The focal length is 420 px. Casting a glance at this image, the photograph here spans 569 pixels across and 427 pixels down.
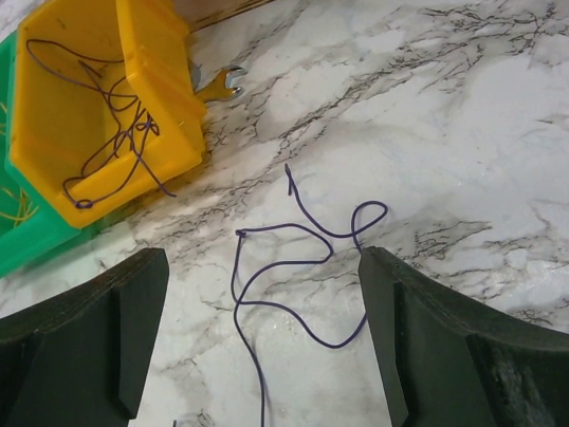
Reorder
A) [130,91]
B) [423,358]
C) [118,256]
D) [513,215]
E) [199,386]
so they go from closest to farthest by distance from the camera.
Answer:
1. [423,358]
2. [513,215]
3. [199,386]
4. [118,256]
5. [130,91]

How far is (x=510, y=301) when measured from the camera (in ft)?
0.678

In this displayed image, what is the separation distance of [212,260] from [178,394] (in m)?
0.090

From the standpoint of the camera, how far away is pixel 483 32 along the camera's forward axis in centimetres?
25.3

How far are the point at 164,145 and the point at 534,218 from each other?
21.8cm

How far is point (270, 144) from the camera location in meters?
0.299

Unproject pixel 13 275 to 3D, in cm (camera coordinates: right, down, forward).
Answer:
(-25.5, 5.8, 38.4)

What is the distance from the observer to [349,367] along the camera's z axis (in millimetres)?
231

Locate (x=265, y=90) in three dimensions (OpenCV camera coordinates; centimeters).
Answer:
(-1.4, -9.4, 31.5)

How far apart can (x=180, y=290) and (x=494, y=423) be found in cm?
25.7

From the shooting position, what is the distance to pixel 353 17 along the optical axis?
11.78 inches

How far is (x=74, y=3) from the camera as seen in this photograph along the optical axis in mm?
323

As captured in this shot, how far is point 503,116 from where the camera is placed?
0.765 ft

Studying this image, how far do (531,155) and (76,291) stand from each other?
22.5 cm

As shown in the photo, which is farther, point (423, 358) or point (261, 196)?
point (261, 196)

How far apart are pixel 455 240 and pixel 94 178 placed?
23.7 centimetres

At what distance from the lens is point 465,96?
246 millimetres

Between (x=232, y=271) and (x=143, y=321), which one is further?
(x=232, y=271)

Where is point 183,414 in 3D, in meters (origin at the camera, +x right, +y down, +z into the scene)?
(-0.065, 0.129, 0.266)

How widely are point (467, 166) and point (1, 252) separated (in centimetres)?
35.3

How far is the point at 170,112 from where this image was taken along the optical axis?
260 mm

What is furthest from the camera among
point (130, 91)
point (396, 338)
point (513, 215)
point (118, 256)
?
point (130, 91)
